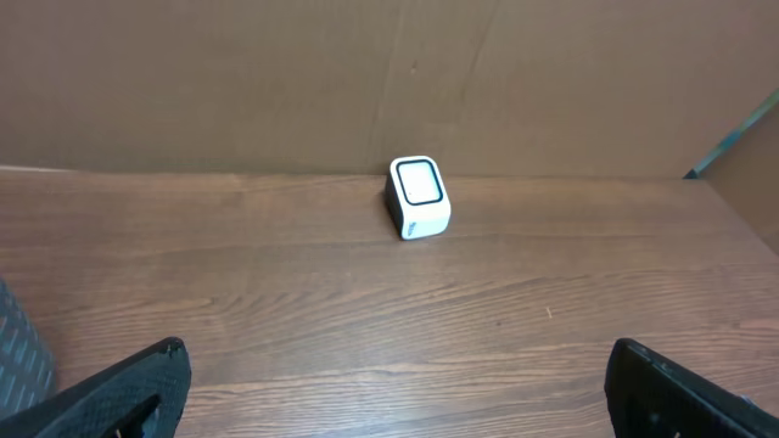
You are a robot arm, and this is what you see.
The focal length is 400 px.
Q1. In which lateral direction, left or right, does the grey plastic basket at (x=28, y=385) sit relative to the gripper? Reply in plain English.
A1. The grey plastic basket at (x=28, y=385) is positioned to the gripper's left.

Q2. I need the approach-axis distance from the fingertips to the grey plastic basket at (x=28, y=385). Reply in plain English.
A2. Along the tool axis, the grey plastic basket at (x=28, y=385) sits beyond the tool tip by 18.8 cm.

